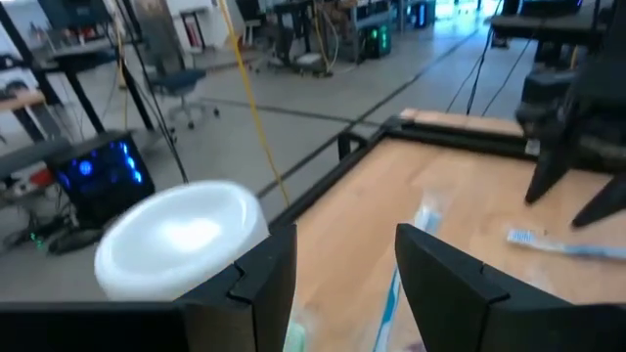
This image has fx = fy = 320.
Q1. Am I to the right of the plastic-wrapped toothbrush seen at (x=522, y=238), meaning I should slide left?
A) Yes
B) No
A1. B) No

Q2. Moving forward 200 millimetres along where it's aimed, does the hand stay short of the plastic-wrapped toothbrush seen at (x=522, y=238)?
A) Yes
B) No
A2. A) Yes

